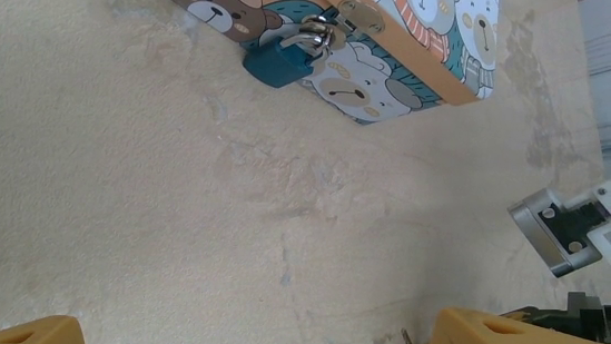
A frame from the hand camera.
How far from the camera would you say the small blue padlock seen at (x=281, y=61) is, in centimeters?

20.0 cm.

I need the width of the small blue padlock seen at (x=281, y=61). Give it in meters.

0.022 m.

